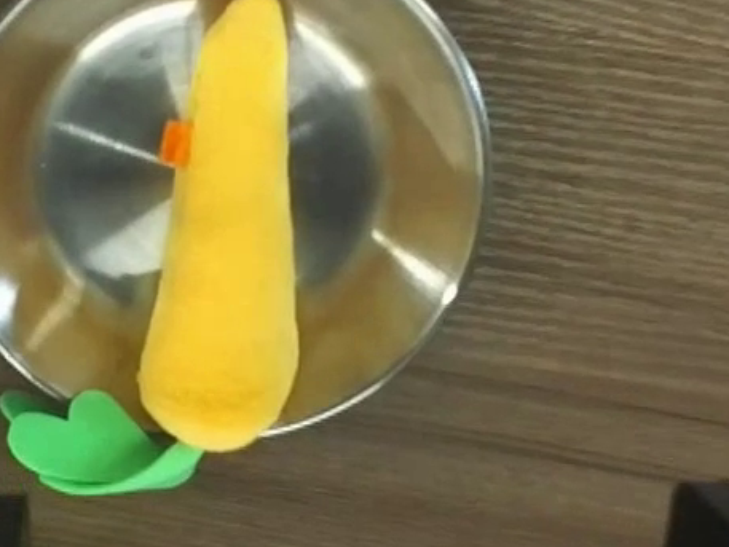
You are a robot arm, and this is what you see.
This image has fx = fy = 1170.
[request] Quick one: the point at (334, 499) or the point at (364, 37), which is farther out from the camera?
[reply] The point at (334, 499)
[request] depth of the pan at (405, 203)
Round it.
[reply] Approximately 31cm
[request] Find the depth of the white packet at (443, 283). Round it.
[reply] Can't see any white packet
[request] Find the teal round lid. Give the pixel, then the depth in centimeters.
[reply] Teal round lid not found
